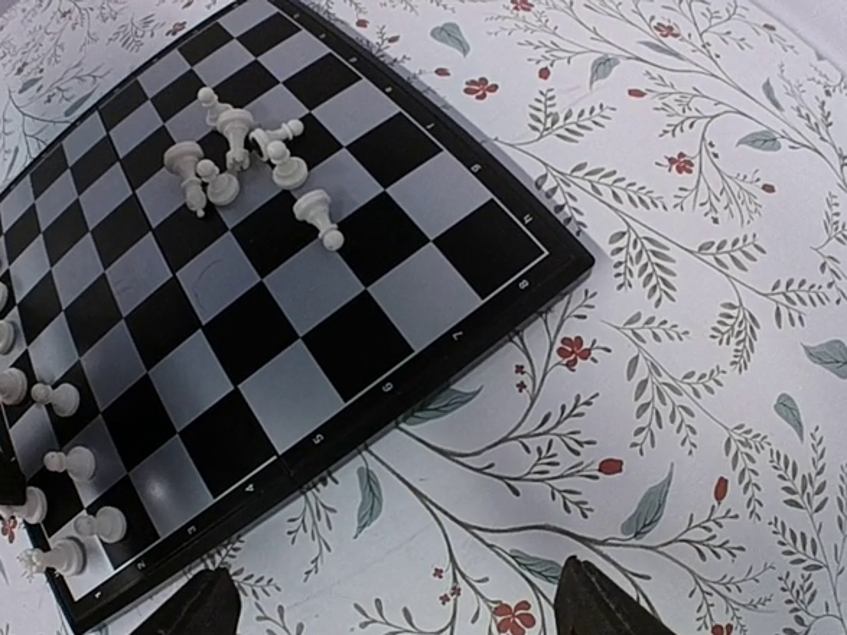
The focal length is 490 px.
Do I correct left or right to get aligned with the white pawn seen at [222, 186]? Left
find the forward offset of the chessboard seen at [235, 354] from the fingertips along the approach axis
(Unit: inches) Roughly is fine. 4 inches
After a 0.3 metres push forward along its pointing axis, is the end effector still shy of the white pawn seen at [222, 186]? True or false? False
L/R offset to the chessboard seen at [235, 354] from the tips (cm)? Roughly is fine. Left by 6 centimetres
